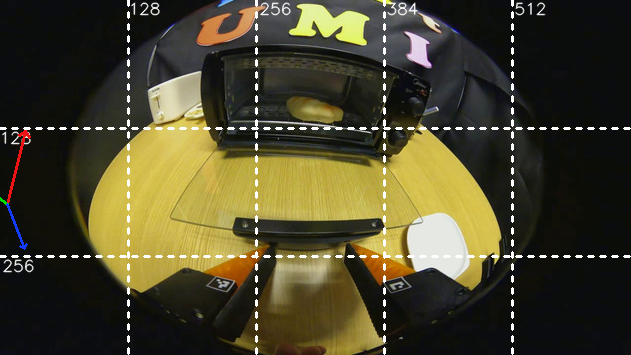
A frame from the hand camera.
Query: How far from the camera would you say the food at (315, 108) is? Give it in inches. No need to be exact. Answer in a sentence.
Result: Its depth is about 8 inches.
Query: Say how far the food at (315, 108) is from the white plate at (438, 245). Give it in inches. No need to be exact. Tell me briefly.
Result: approx 11 inches
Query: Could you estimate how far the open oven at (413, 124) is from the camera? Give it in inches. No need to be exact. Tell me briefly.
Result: Depth: 7 inches.
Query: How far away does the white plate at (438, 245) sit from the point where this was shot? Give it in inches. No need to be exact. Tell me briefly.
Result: 5 inches or so.
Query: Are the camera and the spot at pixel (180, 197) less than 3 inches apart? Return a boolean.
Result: False
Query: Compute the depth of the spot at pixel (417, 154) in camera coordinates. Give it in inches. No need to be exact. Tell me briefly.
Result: Approximately 12 inches.
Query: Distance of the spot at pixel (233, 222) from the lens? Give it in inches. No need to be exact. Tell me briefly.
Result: Looks like 6 inches.
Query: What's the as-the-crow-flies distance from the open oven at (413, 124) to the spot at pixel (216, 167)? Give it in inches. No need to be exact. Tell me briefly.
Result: Best guess: 12 inches.
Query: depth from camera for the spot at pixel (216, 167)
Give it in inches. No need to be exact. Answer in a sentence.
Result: Its depth is about 8 inches.
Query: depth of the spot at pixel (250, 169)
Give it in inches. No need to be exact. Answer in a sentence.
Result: It's 8 inches away.
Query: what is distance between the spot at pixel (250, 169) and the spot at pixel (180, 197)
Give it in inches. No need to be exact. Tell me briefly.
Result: Roughly 4 inches.
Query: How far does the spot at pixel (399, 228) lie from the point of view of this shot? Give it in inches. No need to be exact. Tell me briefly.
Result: Close to 6 inches.
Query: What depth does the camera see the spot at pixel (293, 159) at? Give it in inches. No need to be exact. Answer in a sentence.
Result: I'd estimate 9 inches.
